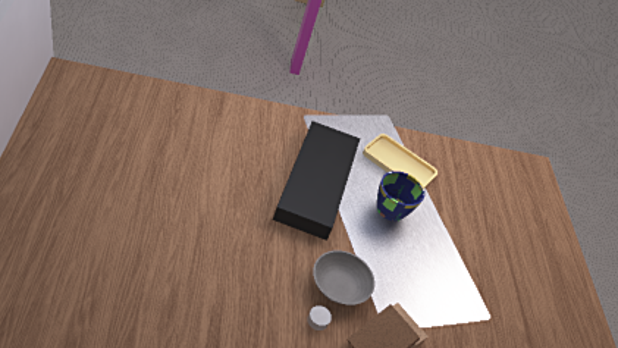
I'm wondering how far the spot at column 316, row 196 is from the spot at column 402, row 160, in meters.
0.260
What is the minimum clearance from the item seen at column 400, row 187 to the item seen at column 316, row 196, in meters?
0.059
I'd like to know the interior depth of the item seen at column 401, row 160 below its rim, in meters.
0.008
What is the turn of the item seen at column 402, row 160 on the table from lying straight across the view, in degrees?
38
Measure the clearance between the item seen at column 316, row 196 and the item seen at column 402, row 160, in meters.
0.017
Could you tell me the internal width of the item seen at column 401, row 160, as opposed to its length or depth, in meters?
0.071
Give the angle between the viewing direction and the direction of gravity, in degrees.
46
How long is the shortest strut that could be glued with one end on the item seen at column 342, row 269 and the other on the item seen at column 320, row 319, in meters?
0.016
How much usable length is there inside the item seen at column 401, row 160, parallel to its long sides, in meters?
0.135
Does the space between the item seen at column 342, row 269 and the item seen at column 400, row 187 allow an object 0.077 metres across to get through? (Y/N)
Y
